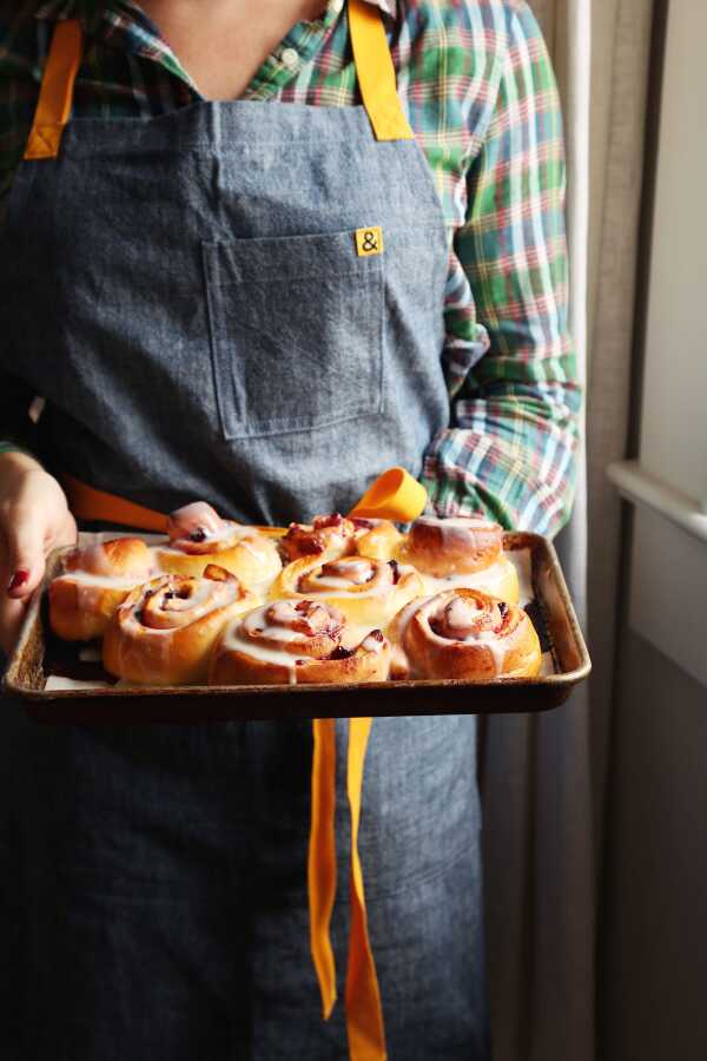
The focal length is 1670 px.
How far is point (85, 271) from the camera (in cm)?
118.4
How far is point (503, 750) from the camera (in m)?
1.565
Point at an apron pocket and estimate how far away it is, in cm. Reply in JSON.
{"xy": [295, 333], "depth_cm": 120.5}
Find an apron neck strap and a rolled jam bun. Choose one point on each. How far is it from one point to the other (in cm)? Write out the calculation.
Apron neck strap: pixel (55, 91), depth: about 119.6 cm
Rolled jam bun: pixel (298, 647), depth: about 99.5 cm
Offset in the image plane: about 42.4 cm
Depth offset = 119.6 - 99.5 = 20.1 cm
Total distance = sqrt(offset in the image plane^2 + depth offset^2) = sqrt(42.4^2 + 20.1^2) = 46.9 cm
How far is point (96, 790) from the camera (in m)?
1.249
